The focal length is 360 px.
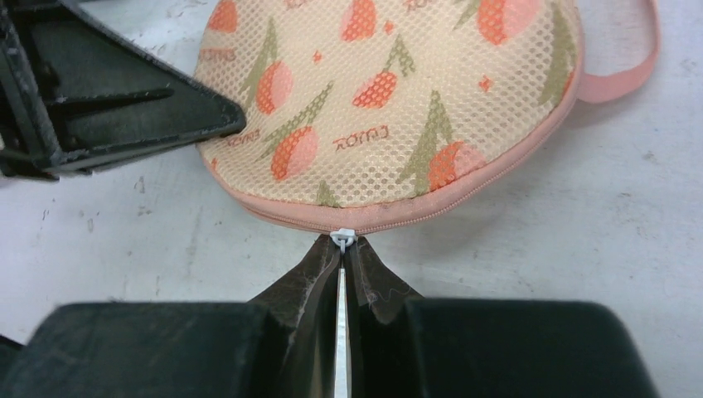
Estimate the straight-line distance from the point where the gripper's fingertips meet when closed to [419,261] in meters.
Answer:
0.063

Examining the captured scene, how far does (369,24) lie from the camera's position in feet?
0.528

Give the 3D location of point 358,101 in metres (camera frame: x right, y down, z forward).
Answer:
(0.004, -0.040, 0.149)

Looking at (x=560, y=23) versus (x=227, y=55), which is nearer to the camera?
(x=560, y=23)

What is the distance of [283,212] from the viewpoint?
0.141 metres

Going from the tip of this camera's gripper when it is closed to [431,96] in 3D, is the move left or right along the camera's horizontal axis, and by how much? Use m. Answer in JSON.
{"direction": "right", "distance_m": 0.035}

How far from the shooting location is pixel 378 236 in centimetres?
20.5

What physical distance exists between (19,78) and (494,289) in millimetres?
222

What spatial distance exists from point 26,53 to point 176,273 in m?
0.158

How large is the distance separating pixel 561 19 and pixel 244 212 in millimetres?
197

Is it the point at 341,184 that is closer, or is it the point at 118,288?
the point at 341,184

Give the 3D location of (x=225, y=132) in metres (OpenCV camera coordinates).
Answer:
(-0.061, -0.033, 0.177)

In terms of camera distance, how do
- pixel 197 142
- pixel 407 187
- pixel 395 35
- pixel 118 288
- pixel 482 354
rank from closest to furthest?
pixel 482 354, pixel 407 187, pixel 395 35, pixel 197 142, pixel 118 288

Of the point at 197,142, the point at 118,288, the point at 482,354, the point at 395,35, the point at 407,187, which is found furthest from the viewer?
the point at 118,288

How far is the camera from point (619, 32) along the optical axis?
0.177 m

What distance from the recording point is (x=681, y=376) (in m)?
0.150

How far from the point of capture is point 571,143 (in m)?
0.177

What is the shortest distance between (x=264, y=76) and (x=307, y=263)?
111 millimetres

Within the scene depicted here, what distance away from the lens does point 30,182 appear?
328 mm

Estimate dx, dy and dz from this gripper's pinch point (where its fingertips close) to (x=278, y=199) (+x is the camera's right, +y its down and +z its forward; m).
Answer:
(-0.025, -0.018, -0.008)

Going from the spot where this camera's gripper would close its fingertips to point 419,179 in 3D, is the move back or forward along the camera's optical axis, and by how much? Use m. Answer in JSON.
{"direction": "back", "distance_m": 0.024}

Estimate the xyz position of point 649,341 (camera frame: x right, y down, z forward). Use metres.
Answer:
(0.131, 0.062, 0.155)

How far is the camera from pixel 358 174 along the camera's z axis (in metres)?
0.132

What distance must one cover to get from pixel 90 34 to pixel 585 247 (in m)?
0.244

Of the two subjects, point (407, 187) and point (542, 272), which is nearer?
point (407, 187)

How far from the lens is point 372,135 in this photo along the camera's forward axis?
13.9 cm

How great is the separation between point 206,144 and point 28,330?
0.522 ft
